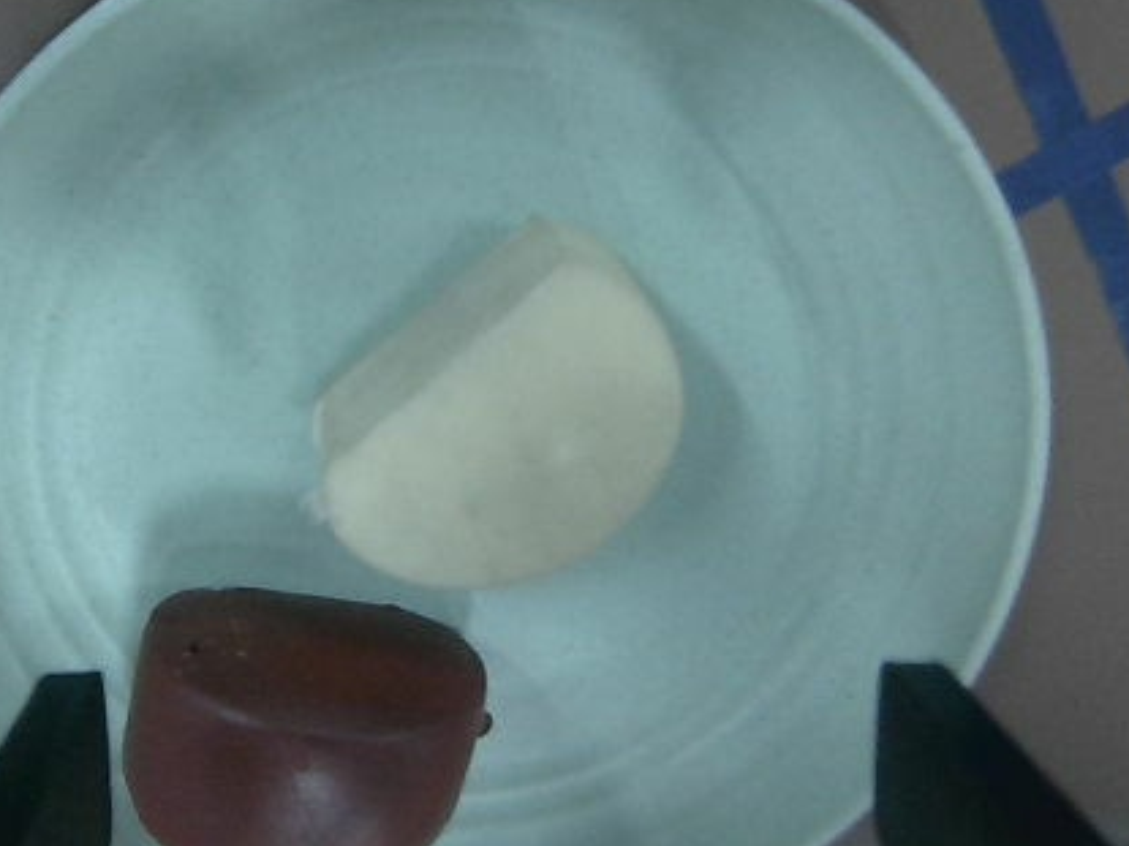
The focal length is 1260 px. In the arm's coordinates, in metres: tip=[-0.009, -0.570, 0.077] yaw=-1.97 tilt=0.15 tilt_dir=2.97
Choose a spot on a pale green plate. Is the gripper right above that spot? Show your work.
Pale green plate: at (248, 161)
Spot straight below the gripper: (451, 528)
Error right in the picture ≈ -0.032 m
Error up in the picture ≈ 0.056 m
Picture right, in the arm's axes = (cos(yaw), sin(yaw)) = (cos(-1.97), sin(-1.97)) = (-0.389, -0.921)
Picture up, in the arm's axes = (-sin(yaw), cos(yaw)) = (0.921, -0.389)
Move = error right × picture right + error up × picture up = -0.032 × (-0.389, -0.921) + 0.056 × (0.921, -0.389) = (0.064, 0.008) m
Target = tip + move = (-0.009, -0.570) + (0.064, 0.008) = (0.055, -0.562) m
Length of the move = √(0.064² + 0.008²) = 0.064 m
Lined up (within 0.02 m)? 0.064 ≥ 0.02, so no
